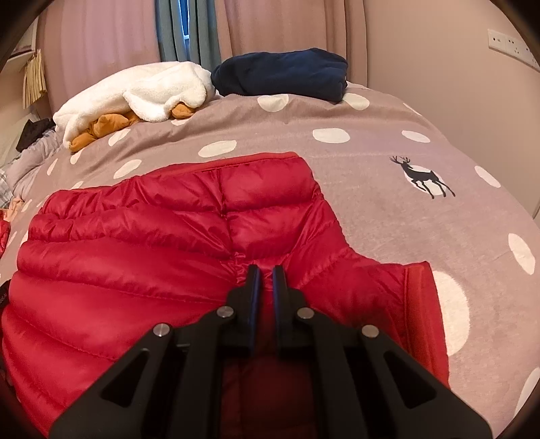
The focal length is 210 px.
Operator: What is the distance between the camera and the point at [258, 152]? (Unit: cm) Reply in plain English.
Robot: The camera sees the point at [258, 152] at a depth of 29.5 cm.
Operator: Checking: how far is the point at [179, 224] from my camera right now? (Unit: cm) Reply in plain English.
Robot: The estimated depth of the point at [179, 224] from the camera is 12.2 cm.
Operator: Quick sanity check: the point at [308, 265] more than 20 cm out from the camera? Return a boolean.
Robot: False
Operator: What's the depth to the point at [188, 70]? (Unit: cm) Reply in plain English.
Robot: The point at [188, 70] lies at roughly 37.3 cm from the camera.
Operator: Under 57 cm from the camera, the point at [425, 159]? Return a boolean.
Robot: True
